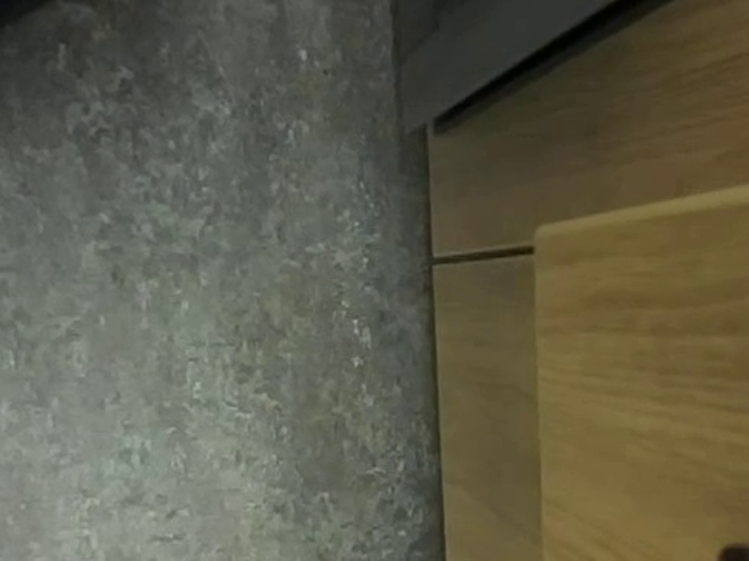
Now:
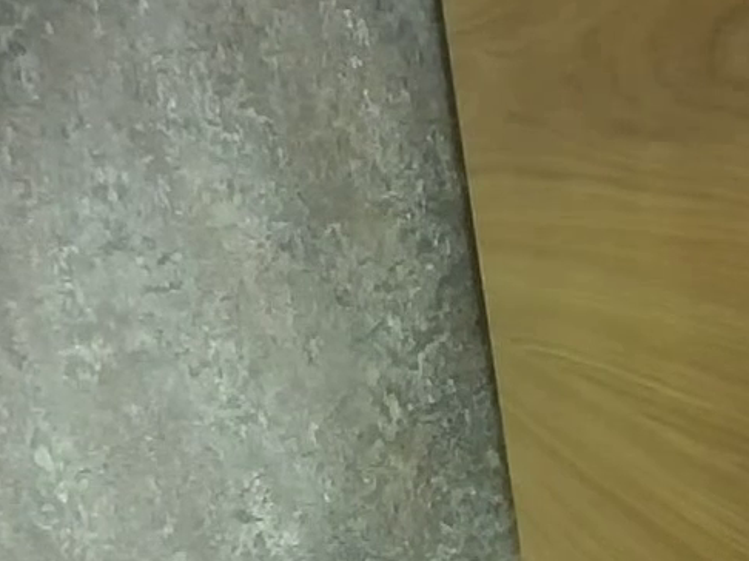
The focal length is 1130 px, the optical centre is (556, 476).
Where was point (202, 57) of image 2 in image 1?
[228, 351]
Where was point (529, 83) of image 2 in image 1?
[498, 443]
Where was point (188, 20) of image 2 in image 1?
[220, 321]
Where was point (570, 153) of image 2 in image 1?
[524, 514]
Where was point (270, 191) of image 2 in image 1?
[271, 462]
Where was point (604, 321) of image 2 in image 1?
out of view
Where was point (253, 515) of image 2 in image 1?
out of view
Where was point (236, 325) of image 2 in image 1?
out of view
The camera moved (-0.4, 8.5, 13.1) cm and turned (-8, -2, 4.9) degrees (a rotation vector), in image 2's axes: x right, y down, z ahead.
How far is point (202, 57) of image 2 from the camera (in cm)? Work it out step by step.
In image 1: (228, 351)
Lens distortion: small
With the camera's turn undone = (228, 351) rotated by (8, 2, -4.9) degrees = (247, 218)
Shift in y = 218 - 57 = 161 px
Pixels from centre = 218 - 476 = -258 px
Depth = (focal length · move down - pixels from centre · move ahead) / shift = (1130 · 8.5 - (-258) · 13.1) / 161 = (9605 - (-3379.8)) / 161 = 12984.8 / 161 = 80.7 cm
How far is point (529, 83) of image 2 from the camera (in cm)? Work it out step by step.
In image 1: (498, 443)
Lens distortion: small
With the camera's turn undone = (498, 443) rotated by (8, 2, -4.9) degrees = (528, 287)
Shift in y = 287 - 83 = 204 px
Pixels from centre = 287 - 476 = -189 px
Depth = (focal length · move down - pixels from centre · move ahead) / shift = (1130 · 8.5 - (-189) · 13.1) / 204 = (9605 - (-2475.9)) / 204 = 12080.9 / 204 = 59.2 cm
